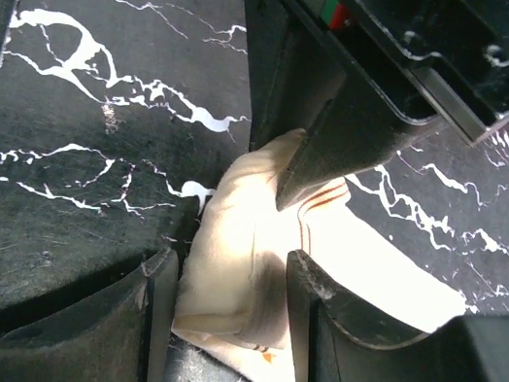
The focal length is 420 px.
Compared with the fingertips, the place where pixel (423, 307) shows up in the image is lower.
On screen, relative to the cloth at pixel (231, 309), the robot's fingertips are higher.
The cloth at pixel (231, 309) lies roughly 0.02 m from the fingertips.
